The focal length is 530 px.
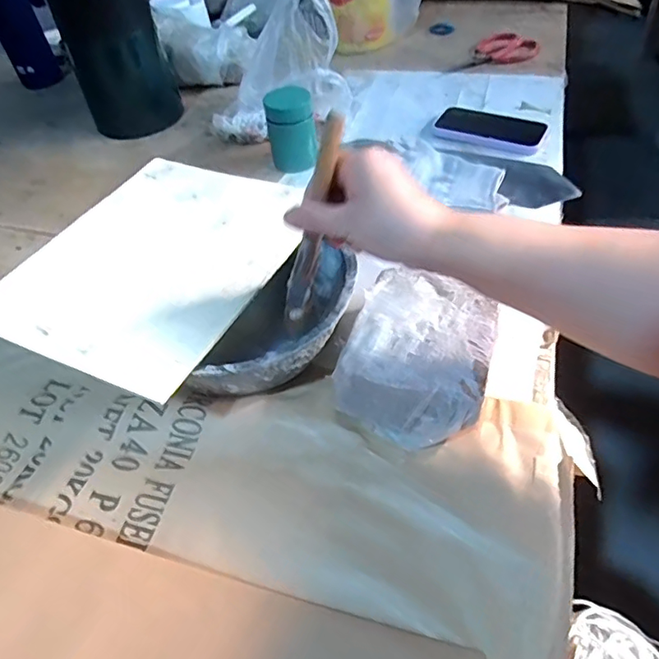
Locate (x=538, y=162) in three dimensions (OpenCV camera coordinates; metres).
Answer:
(0.277, -0.222, 0.706)

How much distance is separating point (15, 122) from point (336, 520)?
3.151 ft

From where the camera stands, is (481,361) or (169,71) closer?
(481,361)

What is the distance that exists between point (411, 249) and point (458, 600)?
0.235 m

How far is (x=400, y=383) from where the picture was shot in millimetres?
403

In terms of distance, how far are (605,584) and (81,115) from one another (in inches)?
51.01

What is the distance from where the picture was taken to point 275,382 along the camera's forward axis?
0.452 m

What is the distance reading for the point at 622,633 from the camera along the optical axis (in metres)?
0.434

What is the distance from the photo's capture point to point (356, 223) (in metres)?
0.366

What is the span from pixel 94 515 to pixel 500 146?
2.147ft

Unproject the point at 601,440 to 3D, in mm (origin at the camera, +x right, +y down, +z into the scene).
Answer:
(548, 224, 1072)

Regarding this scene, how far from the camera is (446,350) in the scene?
0.422m

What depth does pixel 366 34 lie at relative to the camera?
100.1 centimetres

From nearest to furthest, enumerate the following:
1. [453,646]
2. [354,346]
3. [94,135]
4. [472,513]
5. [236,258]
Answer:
[453,646] < [472,513] < [354,346] < [236,258] < [94,135]

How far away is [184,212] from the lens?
22.05 inches

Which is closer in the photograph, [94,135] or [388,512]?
[388,512]

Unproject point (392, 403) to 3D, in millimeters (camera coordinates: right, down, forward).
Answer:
(49, 57, 412)

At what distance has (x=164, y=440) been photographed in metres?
0.456

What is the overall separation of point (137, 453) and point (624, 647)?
1.382ft

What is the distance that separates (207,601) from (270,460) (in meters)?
0.114

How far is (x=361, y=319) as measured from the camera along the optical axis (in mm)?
454

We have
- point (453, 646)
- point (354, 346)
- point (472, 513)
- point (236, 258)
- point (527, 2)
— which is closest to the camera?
point (453, 646)
